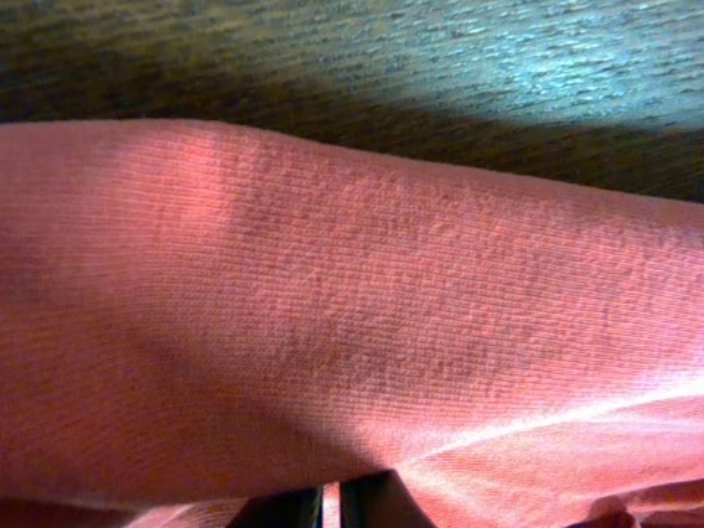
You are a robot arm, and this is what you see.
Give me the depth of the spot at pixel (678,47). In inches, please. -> 2.8
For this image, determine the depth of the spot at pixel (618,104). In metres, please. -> 0.075
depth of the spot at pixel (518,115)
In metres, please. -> 0.071
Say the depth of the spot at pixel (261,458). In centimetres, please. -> 6.1
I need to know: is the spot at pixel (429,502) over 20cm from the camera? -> no
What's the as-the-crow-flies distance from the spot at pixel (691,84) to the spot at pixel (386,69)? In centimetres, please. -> 5.1
